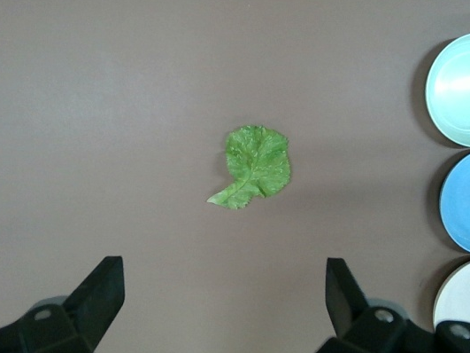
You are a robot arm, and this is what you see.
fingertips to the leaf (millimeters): 431
